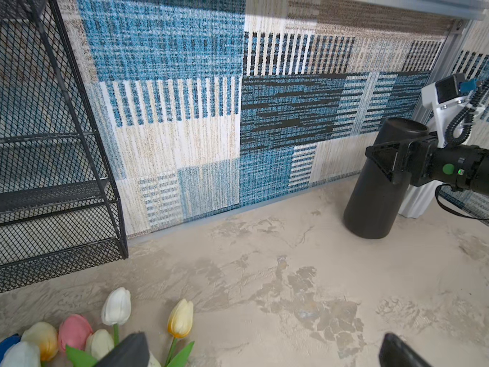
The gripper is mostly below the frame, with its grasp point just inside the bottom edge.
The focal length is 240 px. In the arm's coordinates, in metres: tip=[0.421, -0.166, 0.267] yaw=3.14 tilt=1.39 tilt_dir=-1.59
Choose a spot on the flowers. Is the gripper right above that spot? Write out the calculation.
Flowers: at (18, 364)
Where the gripper would land: below the picture
Offset right in the picture ≈ -0.232 m
Offset up in the picture ≈ 0.068 m
Picture right, in the arm's axes = (cos(yaw), sin(yaw)) = (cos(3.14), sin(3.14)) = (-1.000, 0.002)
Picture up, in the arm's axes = (-sin(yaw), cos(yaw)) = (-0.002, -1.000)
Move = offset right * picture right + offset up * picture up = -0.232 * (-1.000, 0.002) + 0.068 * (-0.002, -1.000) = (0.232, -0.068) m
Target = tip + move = (0.421, -0.166) + (0.232, -0.068) = (0.653, -0.234) m
Length of the move = sqrt(0.232^2 + (-0.068)^2) = 0.242 m
Lined up (within 0.02 m)? 0.242 >= 0.02, so no
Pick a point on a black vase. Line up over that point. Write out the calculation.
Black vase: at (370, 209)
Where the gripper would land: below the picture
Offset right in the picture ≈ 0.235 m
Offset up in the picture ≈ 0.331 m
Picture right, in the arm's axes = (cos(yaw), sin(yaw)) = (cos(3.14), sin(3.14)) = (-1.000, 0.002)
Picture up, in the arm's axes = (-sin(yaw), cos(yaw)) = (-0.002, -1.000)
Move = offset right * picture right + offset up * picture up = 0.235 * (-1.000, 0.002) + 0.331 * (-0.002, -1.000) = (-0.236, -0.331) m
Target = tip + move = (0.421, -0.166) + (-0.236, -0.331) = (0.185, -0.497) m
Length of the move = sqrt((-0.236)^2 + (-0.331)^2) = 0.407 m
Already lined up (within 0.02 m)? 0.407 >= 0.02, so no
